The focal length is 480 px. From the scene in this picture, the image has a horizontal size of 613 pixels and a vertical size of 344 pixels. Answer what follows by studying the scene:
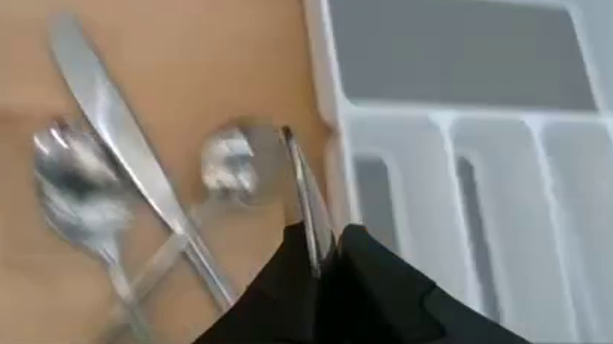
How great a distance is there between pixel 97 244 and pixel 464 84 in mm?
241

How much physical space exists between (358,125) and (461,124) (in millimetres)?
59

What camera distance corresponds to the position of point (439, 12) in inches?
12.91

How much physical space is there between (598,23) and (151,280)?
1.216ft

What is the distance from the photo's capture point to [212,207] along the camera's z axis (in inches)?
9.46

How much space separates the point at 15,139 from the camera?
21.4 cm

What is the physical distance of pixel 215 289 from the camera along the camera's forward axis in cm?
23.0

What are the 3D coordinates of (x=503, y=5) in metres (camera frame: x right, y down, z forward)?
(0.140, -0.119, 0.351)

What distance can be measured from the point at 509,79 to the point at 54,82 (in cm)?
28.2

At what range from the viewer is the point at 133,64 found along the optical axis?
24.4 cm

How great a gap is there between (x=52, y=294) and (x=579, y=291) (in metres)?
0.293

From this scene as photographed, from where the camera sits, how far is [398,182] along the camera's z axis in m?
0.276

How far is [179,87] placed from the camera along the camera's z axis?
25.0cm

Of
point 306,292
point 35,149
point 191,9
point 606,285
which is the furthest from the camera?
point 606,285

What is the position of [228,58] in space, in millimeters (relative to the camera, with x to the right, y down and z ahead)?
(-43, -63, 265)

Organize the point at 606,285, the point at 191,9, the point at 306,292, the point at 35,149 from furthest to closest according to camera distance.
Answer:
the point at 606,285 > the point at 191,9 > the point at 35,149 > the point at 306,292

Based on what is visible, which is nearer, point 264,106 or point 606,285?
point 264,106

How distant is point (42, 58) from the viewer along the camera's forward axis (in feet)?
0.746

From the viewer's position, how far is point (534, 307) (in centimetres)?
27.9

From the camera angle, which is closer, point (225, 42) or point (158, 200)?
point (158, 200)

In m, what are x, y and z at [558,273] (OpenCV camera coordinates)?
(0.143, 0.058, 0.284)

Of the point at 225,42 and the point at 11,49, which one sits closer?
the point at 11,49

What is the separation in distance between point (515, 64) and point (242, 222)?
0.224 m
